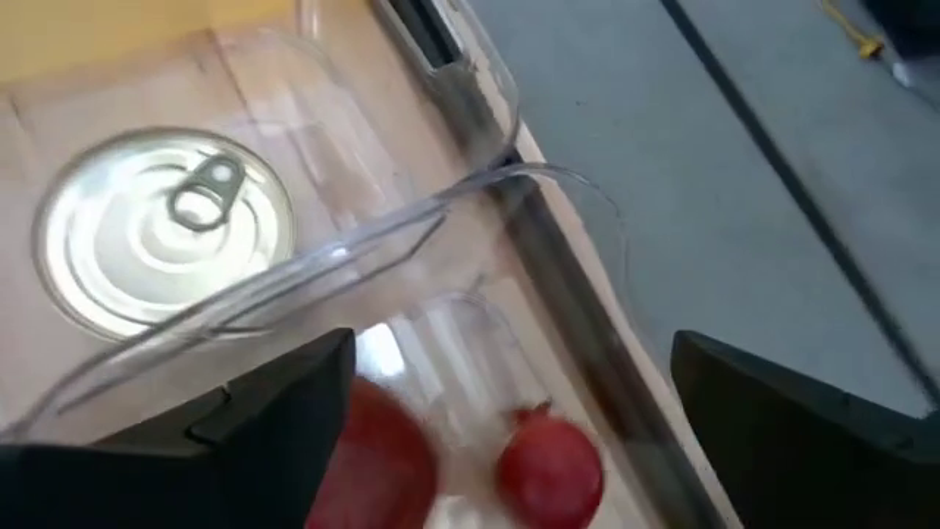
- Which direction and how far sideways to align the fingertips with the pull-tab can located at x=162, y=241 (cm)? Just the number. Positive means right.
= -12.4
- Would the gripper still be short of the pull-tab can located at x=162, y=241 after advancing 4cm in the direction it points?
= Yes.
